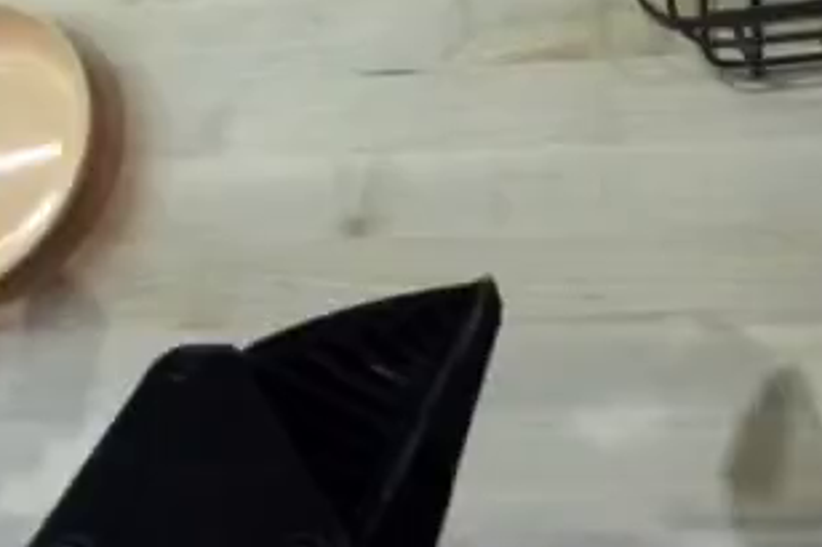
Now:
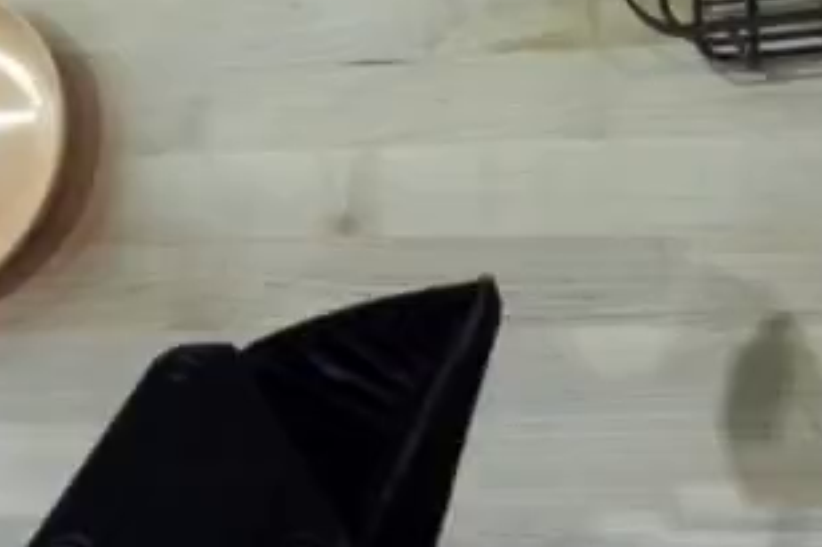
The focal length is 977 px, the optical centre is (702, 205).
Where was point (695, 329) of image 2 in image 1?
[697, 328]
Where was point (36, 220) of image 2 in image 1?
[57, 218]
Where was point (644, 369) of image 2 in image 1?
[646, 367]
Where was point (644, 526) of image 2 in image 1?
[643, 523]
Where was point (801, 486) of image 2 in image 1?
[801, 483]
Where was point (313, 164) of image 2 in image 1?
[328, 168]
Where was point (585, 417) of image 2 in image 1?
[587, 414]
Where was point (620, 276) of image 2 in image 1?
[624, 276]
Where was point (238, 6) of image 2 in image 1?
[262, 20]
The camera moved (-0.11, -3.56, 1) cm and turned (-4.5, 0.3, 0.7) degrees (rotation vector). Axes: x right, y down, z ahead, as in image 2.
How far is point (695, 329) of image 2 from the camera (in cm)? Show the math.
In image 1: (697, 328)
Lens distortion: small
Corrected for the turn = (697, 328) rotated by (4.5, -0.3, -0.7) degrees = (693, 251)
Parallax in y = 251 - 329 = -78 px
Pixels from centre = 251 - 205 = 46 px
Depth = (focal length · move down - pixels from centre · move ahead) / parallax = (977 · (-3.56) - 46 · 1) / (-78) = (-3478.12 - 46) / (-78) = -3524.12 / (-78) = 45.2 cm
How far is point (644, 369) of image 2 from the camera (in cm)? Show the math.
In image 1: (646, 367)
Lens distortion: small
Corrected for the turn = (646, 367) rotated by (4.5, -0.3, -0.7) degrees = (643, 290)
Parallax in y = 290 - 369 = -79 px
Pixels from centre = 290 - 205 = 85 px
Depth = (focal length · move down - pixels from centre · move ahead) / parallax = (977 · (-3.56) - 85 · 1) / (-79) = (-3478.12 - 85) / (-79) = -3563.12 / (-79) = 45.1 cm
